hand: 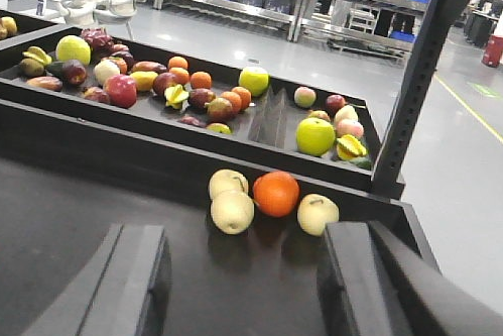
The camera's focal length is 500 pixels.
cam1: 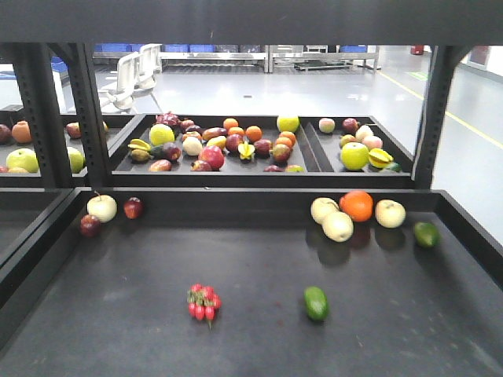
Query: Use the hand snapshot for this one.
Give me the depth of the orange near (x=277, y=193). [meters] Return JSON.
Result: {"answer_m": 0.986}
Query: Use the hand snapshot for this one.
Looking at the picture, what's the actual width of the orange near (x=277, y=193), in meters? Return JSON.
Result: {"answer_m": 0.094}
